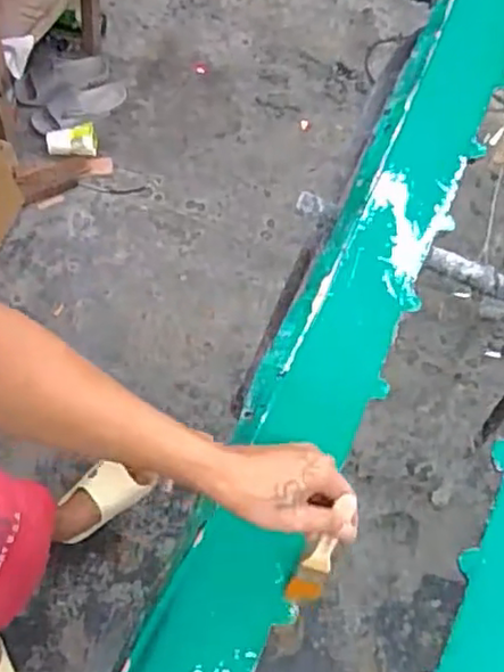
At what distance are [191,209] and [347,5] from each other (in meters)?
0.796

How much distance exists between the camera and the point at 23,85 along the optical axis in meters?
1.838

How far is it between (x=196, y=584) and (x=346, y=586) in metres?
0.840

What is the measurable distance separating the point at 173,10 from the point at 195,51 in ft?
0.515

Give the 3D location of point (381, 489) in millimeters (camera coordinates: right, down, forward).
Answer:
(262, 316, 1520)

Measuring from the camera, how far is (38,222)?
5.523 feet

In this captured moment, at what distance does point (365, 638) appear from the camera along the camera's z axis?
1.394 m

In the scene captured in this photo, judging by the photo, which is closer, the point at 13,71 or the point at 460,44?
the point at 460,44

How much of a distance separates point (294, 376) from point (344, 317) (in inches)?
3.50

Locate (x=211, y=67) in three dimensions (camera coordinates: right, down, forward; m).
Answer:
(-0.118, -0.727, 1.932)

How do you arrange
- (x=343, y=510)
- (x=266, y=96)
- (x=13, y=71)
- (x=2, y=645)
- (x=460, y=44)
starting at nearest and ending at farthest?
(x=343, y=510) → (x=460, y=44) → (x=2, y=645) → (x=13, y=71) → (x=266, y=96)

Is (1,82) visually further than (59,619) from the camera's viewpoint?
Yes

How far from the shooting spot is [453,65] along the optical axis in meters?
0.930

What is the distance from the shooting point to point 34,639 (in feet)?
4.404

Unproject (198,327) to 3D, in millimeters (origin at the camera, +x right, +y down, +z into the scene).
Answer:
(-127, -21, 1610)

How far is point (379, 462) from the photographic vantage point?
153.7 centimetres

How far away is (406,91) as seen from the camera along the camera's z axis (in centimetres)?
89.7

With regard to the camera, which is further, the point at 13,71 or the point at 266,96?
the point at 266,96

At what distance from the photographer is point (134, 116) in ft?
6.038

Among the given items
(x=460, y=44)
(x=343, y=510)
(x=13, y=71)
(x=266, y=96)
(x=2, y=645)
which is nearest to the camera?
(x=343, y=510)

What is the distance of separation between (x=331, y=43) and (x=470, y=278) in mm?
1363

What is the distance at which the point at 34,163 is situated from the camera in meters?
1.754

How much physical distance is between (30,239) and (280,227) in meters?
0.604
